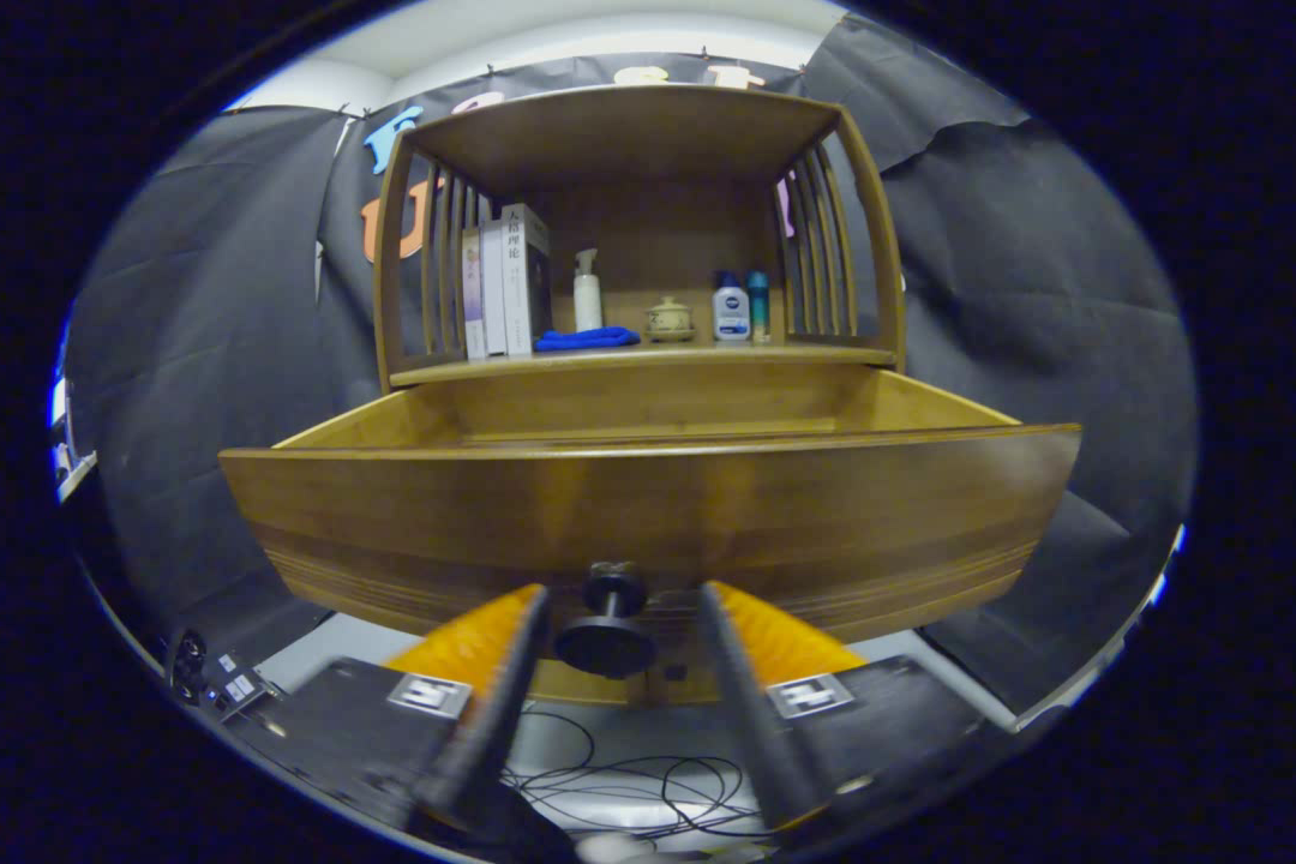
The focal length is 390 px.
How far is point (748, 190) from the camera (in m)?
0.544
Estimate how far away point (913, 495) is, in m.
0.132
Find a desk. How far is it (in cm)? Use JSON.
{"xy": [643, 357], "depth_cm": 33.9}
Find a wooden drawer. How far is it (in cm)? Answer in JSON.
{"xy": [643, 505], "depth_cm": 13.7}
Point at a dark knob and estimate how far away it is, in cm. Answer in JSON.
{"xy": [609, 624], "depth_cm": 11.1}
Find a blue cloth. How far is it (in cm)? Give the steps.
Location: (585, 340)
Opposite edges: (535, 343), (639, 336)
Span in pixels = √((639 - 535)² + (343 - 336)²) = 104 px
Actual span ≈ 15.4 cm
Depth = focal length · actual span / span in pixels = 390 · 15.4 / 104 = 57.8 cm
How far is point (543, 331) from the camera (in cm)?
58.8
